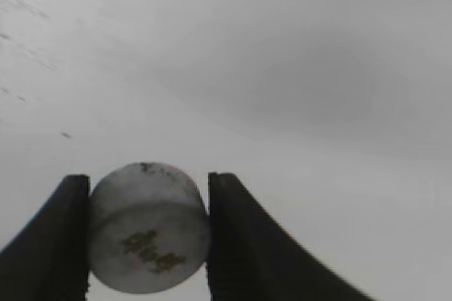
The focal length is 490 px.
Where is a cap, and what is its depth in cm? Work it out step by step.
Position in the image: (146, 227)
Edges: (148, 163), (148, 293)
Size in the image = 293 − 163 = 130 px
Real size ≈ 3.0 cm
Depth = focal length × real size ÷ size in the image = 490 × 3.0 ÷ 130 = 11.3 cm
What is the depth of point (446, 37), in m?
0.24
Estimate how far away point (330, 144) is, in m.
0.26
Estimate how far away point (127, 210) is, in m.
0.10
